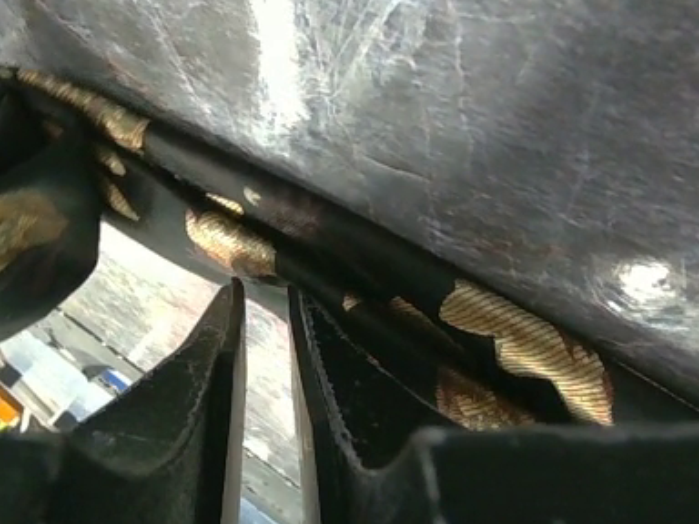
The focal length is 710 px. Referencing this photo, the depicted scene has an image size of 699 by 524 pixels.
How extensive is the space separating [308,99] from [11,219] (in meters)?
0.07

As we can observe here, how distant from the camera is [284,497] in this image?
36.5cm

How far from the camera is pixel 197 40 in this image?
10.7cm

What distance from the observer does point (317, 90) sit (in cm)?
10.0

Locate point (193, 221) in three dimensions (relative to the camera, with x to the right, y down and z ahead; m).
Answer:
(-0.031, -0.008, 0.140)

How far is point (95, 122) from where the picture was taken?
0.14m

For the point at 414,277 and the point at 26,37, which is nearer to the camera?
the point at 414,277

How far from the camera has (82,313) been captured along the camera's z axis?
341 millimetres

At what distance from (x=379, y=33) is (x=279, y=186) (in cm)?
4.5

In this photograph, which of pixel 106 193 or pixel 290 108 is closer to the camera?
pixel 290 108

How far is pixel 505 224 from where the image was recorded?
3.91 inches

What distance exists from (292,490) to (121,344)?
0.352 ft

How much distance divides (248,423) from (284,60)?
0.729 ft

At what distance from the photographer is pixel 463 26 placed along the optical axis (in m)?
0.08

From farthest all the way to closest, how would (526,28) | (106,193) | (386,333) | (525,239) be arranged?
(106,193) > (386,333) > (525,239) > (526,28)

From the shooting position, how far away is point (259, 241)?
0.440 ft

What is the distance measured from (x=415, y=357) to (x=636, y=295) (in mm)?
40

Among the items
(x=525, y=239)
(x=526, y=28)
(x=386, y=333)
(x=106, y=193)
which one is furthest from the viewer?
(x=106, y=193)

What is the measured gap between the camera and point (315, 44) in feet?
0.30

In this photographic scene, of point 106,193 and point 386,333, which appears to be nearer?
point 386,333

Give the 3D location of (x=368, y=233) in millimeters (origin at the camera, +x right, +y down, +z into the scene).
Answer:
(3, -5, 118)

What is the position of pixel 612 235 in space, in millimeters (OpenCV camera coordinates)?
(32, -3, 90)

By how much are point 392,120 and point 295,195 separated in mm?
32
